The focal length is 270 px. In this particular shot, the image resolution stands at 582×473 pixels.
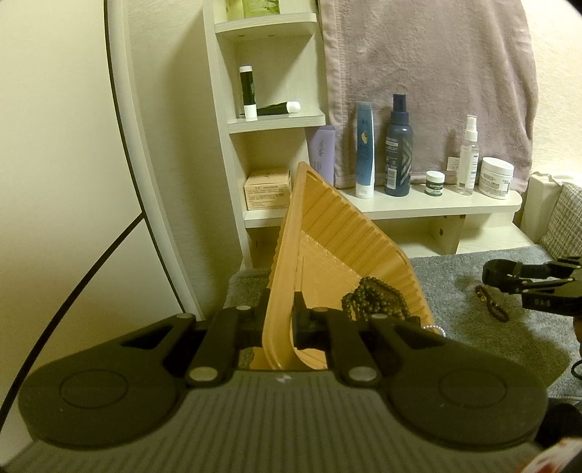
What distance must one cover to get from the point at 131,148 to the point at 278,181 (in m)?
0.238

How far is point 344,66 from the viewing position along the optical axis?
325 mm

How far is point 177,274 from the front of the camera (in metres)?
0.483

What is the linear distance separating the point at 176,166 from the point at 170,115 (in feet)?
0.290

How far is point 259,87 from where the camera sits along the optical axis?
35.8cm

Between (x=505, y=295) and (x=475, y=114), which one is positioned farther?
(x=475, y=114)

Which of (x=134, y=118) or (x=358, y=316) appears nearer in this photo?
(x=358, y=316)

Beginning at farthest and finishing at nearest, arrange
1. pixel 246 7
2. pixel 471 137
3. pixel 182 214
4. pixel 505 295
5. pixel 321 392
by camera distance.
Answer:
pixel 182 214, pixel 471 137, pixel 505 295, pixel 246 7, pixel 321 392

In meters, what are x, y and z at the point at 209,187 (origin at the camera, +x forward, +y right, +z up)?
(0.443, -0.132, 0.072)

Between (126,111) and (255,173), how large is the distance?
0.229 metres

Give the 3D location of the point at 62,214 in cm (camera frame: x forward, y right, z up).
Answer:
(22.6, -25.4, 1.7)

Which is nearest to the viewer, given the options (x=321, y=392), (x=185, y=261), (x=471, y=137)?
(x=321, y=392)

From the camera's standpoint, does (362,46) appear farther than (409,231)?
No

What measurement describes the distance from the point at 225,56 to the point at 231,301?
32.9 centimetres

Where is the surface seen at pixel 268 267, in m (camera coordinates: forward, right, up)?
(0.417, -0.029, -0.059)

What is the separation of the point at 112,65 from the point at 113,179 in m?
0.178

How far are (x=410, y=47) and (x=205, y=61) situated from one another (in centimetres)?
30.8

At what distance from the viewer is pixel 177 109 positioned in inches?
14.69

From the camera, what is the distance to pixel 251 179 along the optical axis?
15.22 inches

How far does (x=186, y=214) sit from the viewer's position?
18.43 inches

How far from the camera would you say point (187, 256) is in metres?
0.512

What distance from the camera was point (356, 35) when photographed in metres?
0.300

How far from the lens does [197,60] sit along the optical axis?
0.335m
